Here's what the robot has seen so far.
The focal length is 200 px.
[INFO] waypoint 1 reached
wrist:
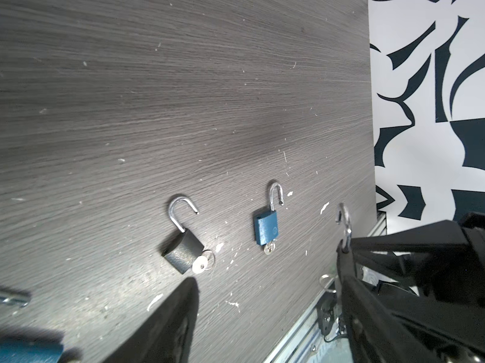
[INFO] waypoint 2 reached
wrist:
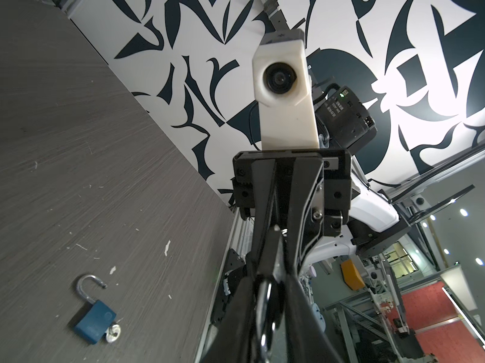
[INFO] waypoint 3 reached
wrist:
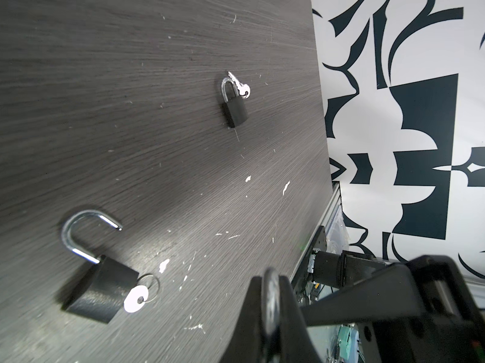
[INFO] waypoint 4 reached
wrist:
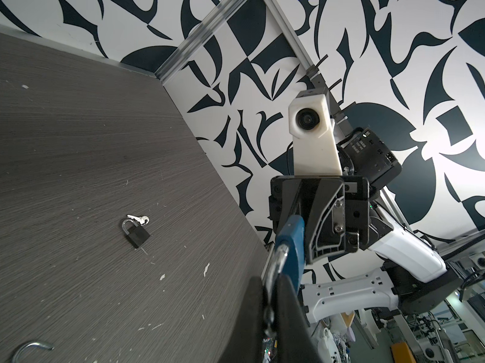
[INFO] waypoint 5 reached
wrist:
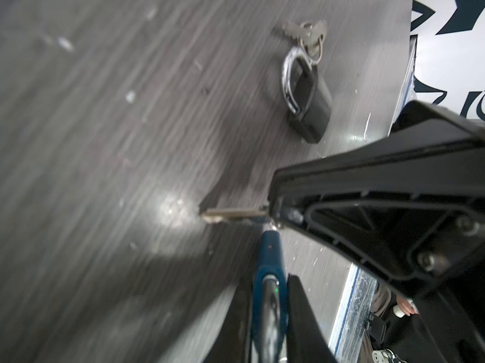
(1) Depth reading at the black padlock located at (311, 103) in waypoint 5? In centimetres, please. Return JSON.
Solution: {"estimate_cm": 10.3}
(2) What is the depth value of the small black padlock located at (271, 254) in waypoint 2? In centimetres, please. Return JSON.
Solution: {"estimate_cm": 9.2}
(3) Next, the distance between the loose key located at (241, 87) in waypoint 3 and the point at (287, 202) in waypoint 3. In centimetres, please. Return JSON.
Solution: {"estimate_cm": 20.7}
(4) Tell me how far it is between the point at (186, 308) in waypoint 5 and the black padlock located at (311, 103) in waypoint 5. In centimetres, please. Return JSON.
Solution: {"estimate_cm": 10.5}
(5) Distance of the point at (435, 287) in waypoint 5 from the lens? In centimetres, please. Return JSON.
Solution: {"estimate_cm": 7.7}
